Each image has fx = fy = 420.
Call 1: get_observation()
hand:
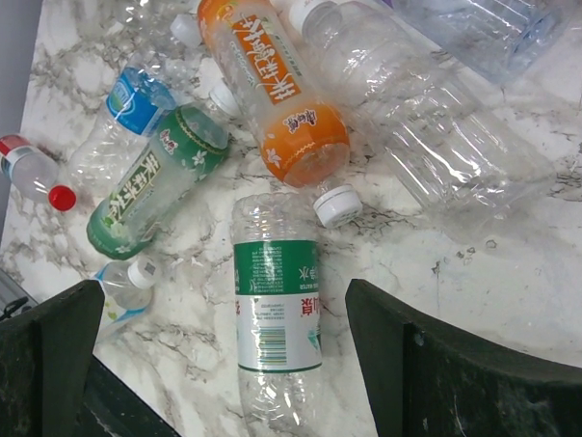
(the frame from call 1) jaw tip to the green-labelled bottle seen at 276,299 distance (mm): 147
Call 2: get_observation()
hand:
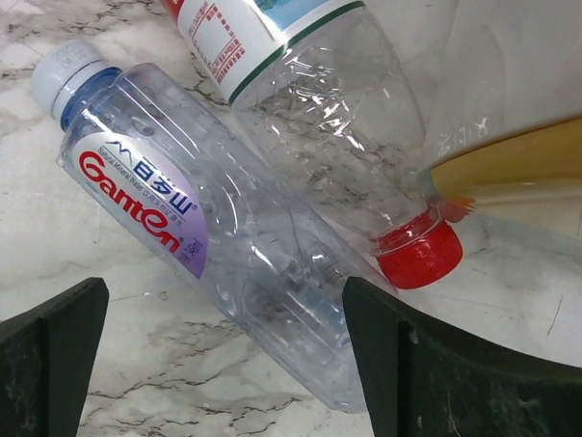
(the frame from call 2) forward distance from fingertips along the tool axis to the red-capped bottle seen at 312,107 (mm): 89
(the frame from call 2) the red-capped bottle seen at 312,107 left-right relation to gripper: right
